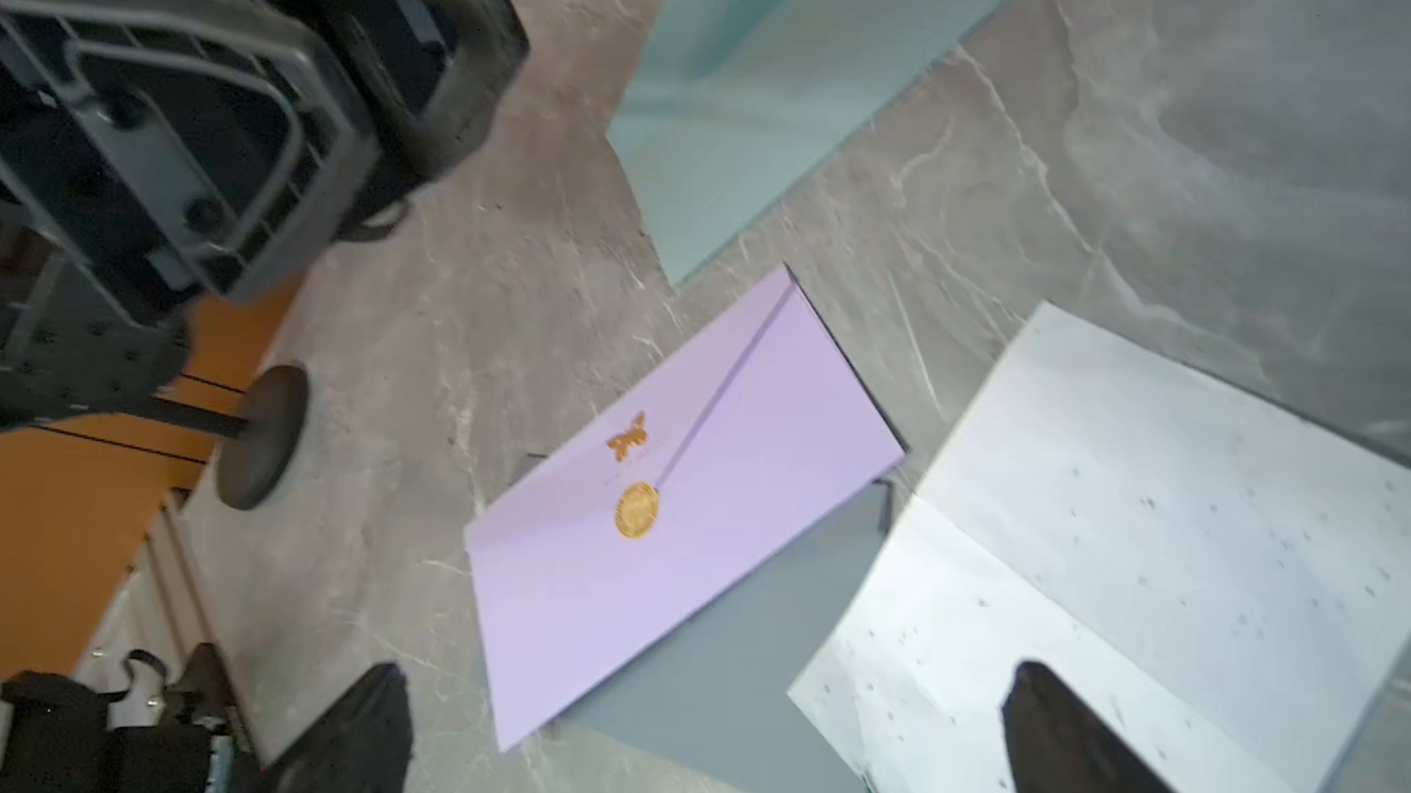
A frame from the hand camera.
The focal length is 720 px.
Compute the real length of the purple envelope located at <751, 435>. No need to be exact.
0.22 m
